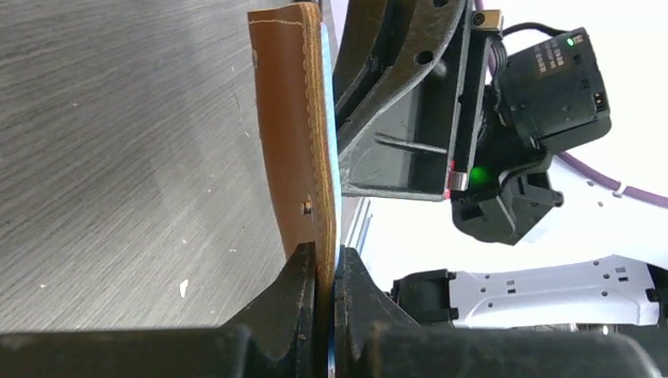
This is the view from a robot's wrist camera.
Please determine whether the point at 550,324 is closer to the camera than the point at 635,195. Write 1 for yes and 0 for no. 0
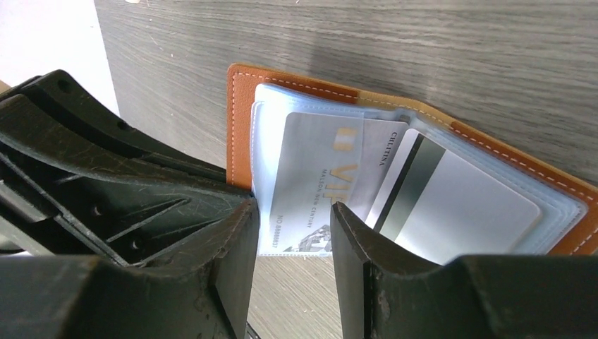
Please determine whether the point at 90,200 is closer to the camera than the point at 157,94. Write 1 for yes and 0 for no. 1
